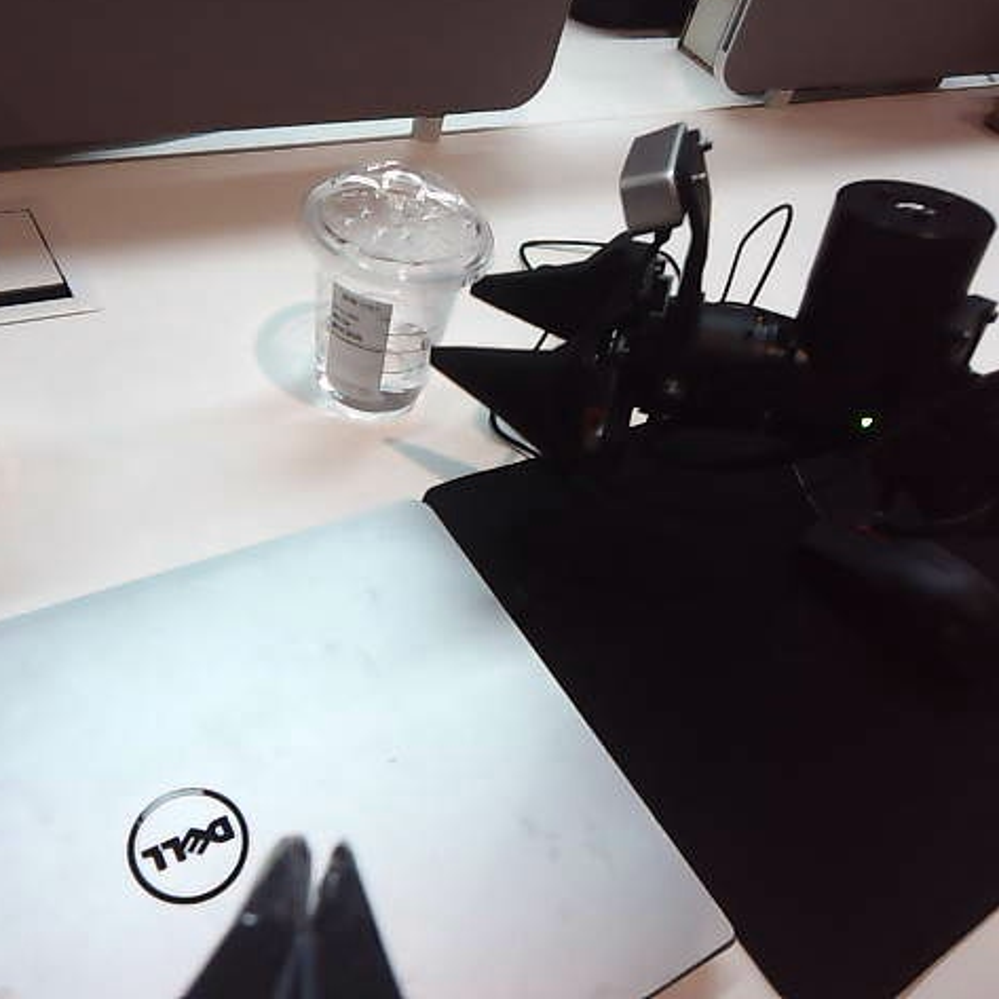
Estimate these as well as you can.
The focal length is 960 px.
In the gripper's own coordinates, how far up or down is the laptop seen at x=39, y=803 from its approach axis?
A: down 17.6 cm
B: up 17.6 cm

A: down 17.6 cm

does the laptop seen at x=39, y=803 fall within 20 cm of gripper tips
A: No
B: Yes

A: No

